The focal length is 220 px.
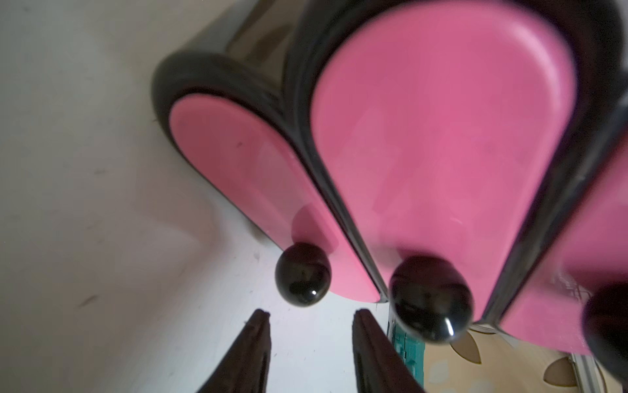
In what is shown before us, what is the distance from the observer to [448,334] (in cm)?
7.9

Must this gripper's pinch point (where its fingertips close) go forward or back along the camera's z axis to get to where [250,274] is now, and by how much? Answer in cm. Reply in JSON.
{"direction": "forward", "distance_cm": 3.4}

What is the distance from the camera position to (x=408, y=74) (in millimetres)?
41

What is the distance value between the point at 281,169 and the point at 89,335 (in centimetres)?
8.0

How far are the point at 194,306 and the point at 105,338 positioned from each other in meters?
0.031

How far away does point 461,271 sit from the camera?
0.292 ft

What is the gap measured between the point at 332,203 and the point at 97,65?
0.282 ft

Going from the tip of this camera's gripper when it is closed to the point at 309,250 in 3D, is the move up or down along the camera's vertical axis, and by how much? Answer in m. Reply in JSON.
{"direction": "up", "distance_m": 0.026}

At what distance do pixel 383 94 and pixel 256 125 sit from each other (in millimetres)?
35

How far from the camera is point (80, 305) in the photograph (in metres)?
0.069

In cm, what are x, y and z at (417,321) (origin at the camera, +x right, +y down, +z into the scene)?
(3.8, 4.3, 8.0)

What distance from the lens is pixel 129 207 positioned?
0.258 ft

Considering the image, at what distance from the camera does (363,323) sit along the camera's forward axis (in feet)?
0.272

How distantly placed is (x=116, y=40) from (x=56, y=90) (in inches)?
0.97

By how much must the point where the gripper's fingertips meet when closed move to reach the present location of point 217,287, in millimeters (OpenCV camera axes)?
(-48, -7, 15)

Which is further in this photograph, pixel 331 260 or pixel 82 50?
pixel 331 260

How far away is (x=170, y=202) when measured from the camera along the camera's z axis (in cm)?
9.1

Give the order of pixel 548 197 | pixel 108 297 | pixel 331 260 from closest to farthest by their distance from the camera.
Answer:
1. pixel 548 197
2. pixel 108 297
3. pixel 331 260

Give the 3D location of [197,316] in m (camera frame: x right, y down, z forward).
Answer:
(-0.053, 0.053, 0.101)

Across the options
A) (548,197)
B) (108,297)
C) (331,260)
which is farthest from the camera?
(331,260)

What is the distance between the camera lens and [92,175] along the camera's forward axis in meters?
0.069

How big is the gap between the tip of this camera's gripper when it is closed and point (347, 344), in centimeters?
20.1

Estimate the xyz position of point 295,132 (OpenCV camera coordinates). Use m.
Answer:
(-0.005, -0.016, 0.060)

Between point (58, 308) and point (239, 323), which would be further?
point (239, 323)

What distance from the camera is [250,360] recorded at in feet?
0.230

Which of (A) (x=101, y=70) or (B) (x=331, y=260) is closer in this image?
(A) (x=101, y=70)

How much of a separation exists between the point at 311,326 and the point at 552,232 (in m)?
0.174
